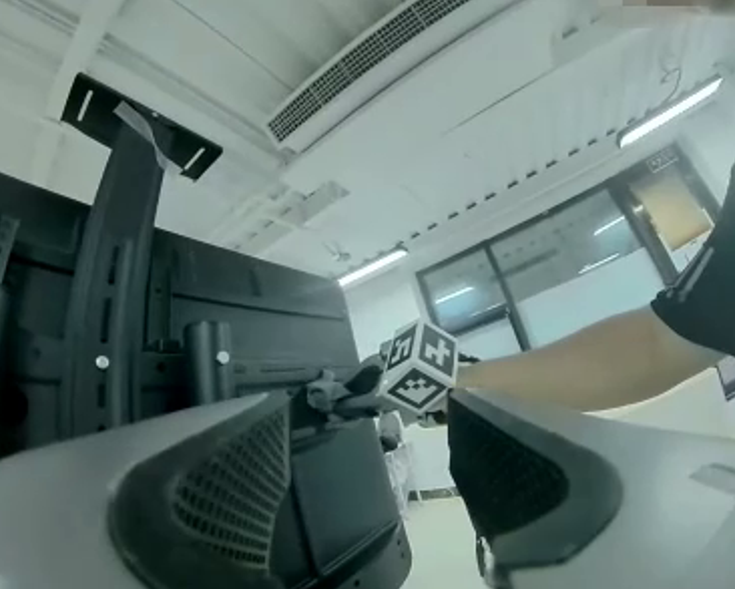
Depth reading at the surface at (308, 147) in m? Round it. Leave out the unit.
1.5
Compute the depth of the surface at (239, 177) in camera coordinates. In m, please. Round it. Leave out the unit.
1.9
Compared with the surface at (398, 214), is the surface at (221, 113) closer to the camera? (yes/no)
yes
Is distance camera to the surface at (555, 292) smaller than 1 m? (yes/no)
no
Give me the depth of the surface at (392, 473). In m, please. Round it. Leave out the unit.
3.0
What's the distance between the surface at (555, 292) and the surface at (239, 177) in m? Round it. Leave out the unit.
3.4
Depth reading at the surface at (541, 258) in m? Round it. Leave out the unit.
3.3
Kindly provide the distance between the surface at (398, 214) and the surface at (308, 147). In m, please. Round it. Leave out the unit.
1.6
